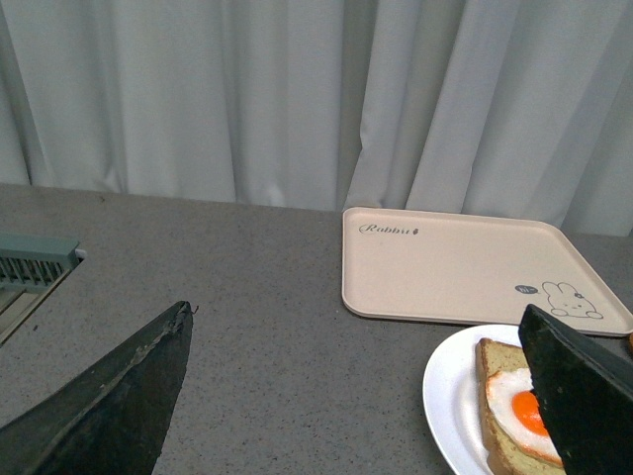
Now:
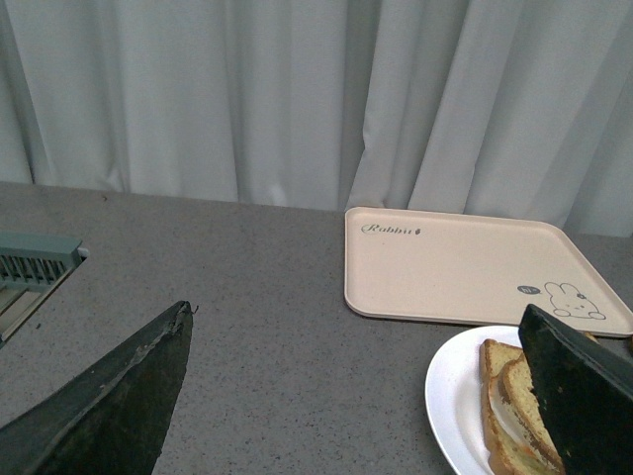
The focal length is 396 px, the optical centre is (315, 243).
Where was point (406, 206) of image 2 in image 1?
[403, 206]
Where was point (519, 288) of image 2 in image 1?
[517, 288]
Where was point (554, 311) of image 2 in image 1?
[551, 310]
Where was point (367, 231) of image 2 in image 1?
[365, 231]
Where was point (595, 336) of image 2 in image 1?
[593, 336]
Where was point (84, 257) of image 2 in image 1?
[81, 259]
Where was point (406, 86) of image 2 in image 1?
[403, 86]
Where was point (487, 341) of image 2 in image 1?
[482, 340]
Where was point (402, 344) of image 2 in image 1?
[399, 344]
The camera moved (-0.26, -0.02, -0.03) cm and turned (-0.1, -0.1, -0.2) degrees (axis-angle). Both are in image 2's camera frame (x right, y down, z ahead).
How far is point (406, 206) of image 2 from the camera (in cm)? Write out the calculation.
In image 1: (403, 206)
Lens distortion: small
Corrected for the turn = (403, 206) rotated by (0.1, 0.1, 0.2) degrees = (404, 206)
Parallax in x = 404 - 406 = -2 px, too small to triangulate
Depth ≈ 70.1 cm
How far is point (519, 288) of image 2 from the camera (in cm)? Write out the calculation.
In image 1: (517, 288)
Lens distortion: small
Corrected for the turn = (517, 288) rotated by (0.1, 0.1, 0.2) degrees = (518, 288)
Parallax in x = 518 - 519 = -1 px, too small to triangulate
Depth ≈ 55.7 cm
